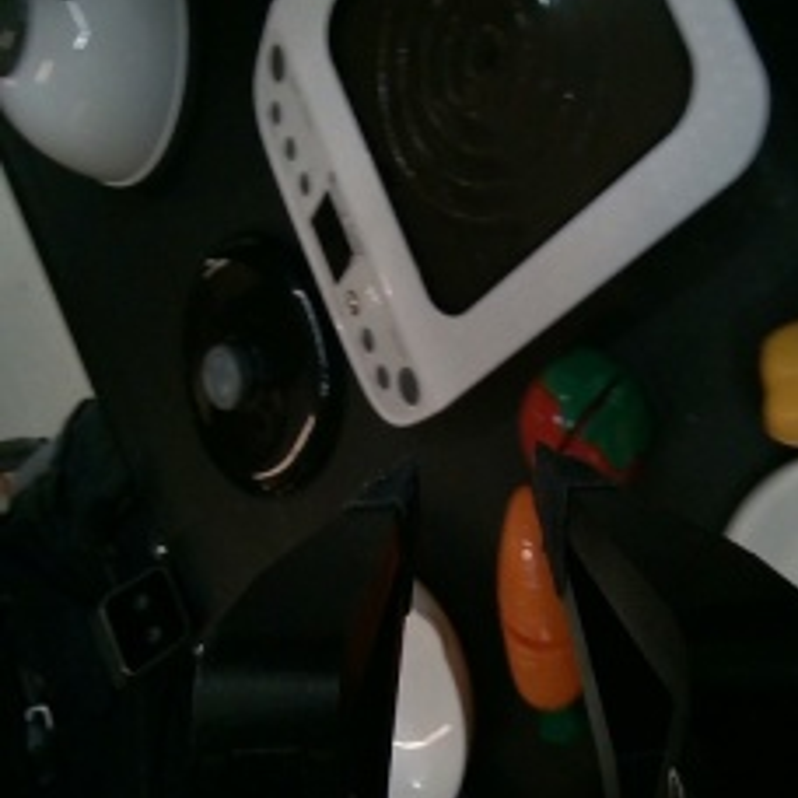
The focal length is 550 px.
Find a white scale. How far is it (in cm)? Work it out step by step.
Pixel: (488, 145)
Endpoints: (291, 222), (747, 33)
Size in the image = √((747 - 291)² + (222 - 33)²) = 494 px
Actual size ≈ 19.1 cm
Depth = focal length · actual size / size in the image = 550 · 19.1 / 494 = 21.3 cm
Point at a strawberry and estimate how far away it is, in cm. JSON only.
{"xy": [589, 418], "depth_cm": 20.5}
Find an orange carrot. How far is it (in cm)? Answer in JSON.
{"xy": [526, 607], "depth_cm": 22.8}
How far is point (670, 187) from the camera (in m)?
0.186
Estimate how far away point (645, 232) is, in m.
0.192
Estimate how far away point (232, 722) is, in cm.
7.0
